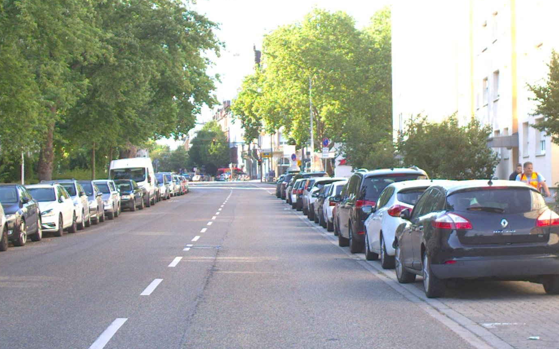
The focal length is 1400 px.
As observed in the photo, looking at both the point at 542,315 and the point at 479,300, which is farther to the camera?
the point at 479,300

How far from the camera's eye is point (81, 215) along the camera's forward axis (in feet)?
127

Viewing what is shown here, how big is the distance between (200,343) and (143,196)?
49.4m

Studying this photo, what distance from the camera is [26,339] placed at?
13.1 metres

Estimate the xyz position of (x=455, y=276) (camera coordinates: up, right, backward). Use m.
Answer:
(-1.24, 2.16, -17.21)

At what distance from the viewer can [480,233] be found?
56.2ft

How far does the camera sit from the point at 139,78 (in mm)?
76045

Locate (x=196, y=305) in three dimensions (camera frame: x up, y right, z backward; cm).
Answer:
(-156, -99, -1669)

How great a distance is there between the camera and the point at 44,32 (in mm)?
45502

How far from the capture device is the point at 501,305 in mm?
16791

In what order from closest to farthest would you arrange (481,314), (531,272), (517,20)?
(481,314) < (531,272) < (517,20)

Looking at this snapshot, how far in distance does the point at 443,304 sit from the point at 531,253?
123cm

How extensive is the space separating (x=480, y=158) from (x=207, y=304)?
150ft

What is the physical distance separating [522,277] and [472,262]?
63 centimetres

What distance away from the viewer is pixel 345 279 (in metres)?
21.4

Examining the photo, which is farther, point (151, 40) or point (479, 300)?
point (151, 40)

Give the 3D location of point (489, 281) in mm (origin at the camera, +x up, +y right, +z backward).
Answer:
(-1349, 2651, -17668)

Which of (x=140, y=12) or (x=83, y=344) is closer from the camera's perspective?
(x=83, y=344)

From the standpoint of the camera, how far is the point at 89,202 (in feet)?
139

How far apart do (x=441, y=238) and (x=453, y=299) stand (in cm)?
84

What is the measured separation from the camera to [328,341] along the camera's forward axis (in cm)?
1318

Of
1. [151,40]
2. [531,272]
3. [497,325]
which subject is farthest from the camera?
[151,40]

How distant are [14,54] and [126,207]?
787 cm
